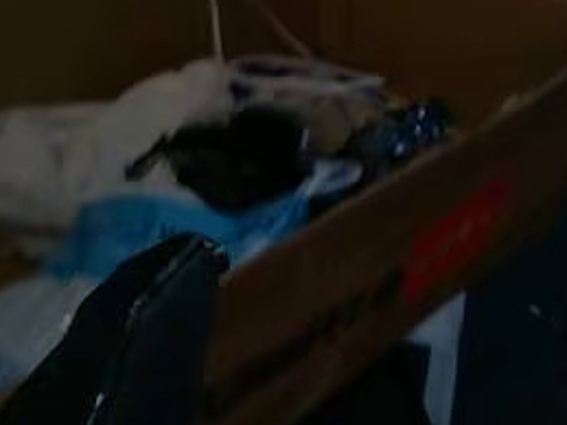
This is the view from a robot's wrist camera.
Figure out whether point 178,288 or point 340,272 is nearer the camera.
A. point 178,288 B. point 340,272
A.
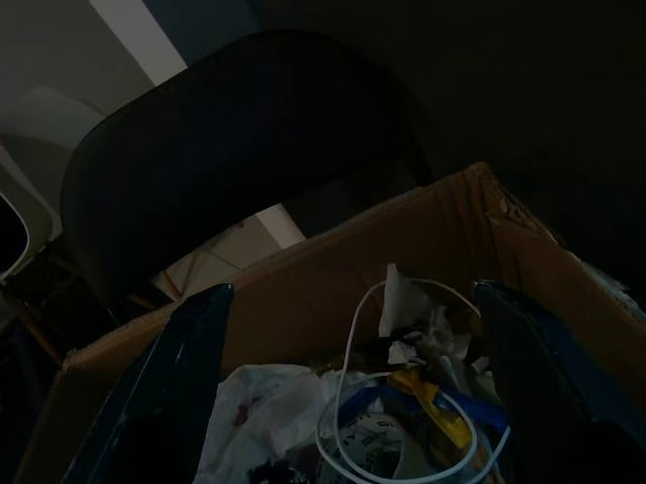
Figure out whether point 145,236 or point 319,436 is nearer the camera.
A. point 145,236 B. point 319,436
B.
